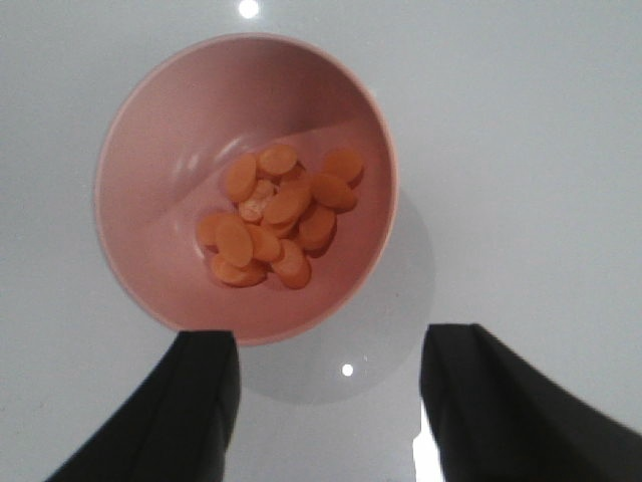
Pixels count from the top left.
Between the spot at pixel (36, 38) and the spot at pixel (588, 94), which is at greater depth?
Probably the spot at pixel (36, 38).
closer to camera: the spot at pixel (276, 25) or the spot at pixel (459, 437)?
The spot at pixel (459, 437), it seems.
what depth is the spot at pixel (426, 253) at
Approximately 26.4 cm.
